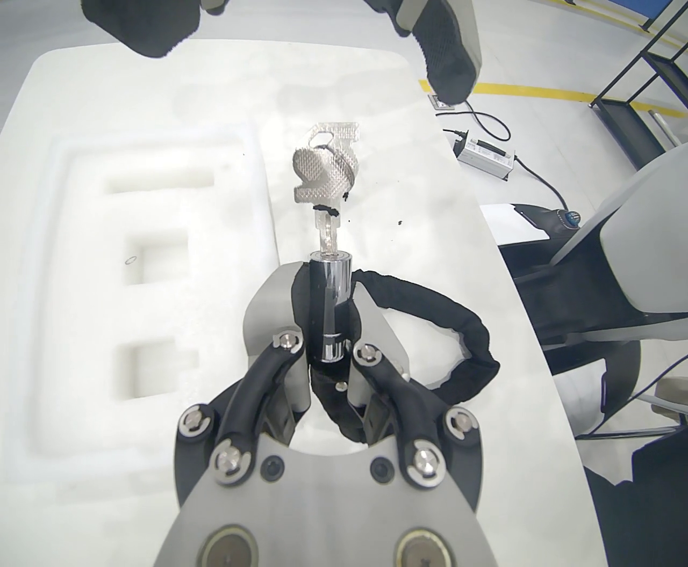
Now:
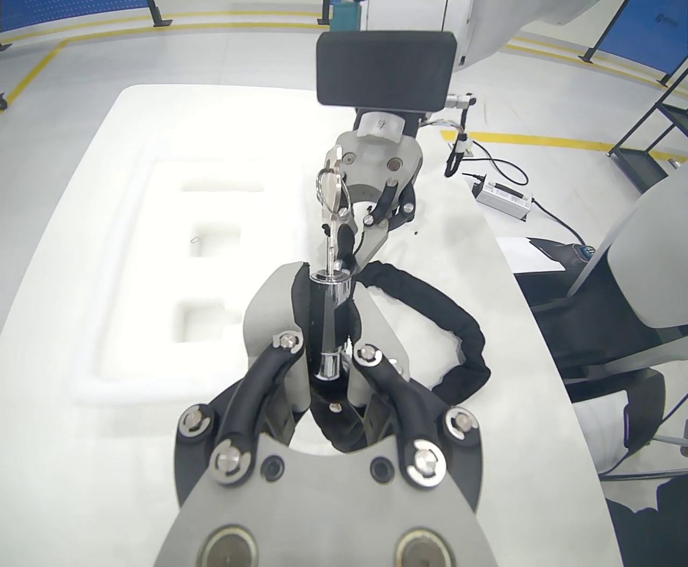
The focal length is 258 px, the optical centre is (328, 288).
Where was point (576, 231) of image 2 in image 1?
[558, 191]
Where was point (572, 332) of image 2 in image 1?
[554, 303]
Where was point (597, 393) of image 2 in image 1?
[577, 364]
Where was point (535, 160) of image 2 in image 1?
[517, 113]
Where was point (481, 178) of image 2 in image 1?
[463, 135]
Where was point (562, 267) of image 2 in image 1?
[546, 236]
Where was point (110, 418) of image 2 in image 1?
[68, 481]
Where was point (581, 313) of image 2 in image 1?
[564, 283]
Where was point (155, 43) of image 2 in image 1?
out of view
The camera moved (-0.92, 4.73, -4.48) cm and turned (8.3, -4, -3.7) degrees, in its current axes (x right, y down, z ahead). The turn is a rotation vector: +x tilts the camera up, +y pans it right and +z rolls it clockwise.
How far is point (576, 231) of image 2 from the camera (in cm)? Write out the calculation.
In image 1: (558, 191)
Lens distortion: too large to triangulate
Depth by eye ≈ 125.6 cm
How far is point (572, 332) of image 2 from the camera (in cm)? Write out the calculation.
In image 1: (554, 303)
Lens distortion: too large to triangulate
Depth by eye ≈ 57.8 cm
